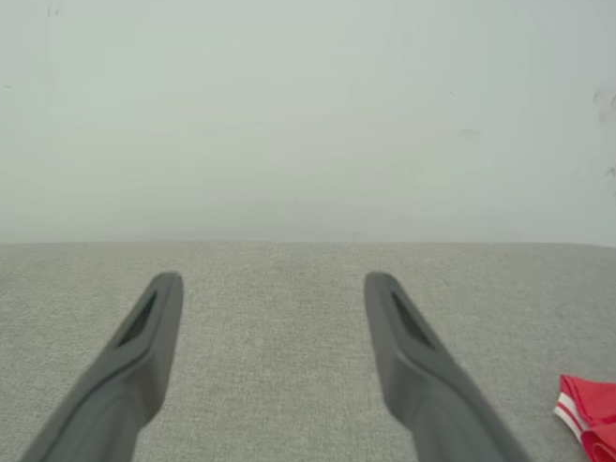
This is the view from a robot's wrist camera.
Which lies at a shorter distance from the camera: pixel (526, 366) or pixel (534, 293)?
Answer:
Pixel (526, 366).
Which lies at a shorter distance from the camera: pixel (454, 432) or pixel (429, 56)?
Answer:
Pixel (454, 432).
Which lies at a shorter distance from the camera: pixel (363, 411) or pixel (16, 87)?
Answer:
Pixel (363, 411).
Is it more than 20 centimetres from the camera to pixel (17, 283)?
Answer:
Yes.
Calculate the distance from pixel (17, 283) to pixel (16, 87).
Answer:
36.4 centimetres.
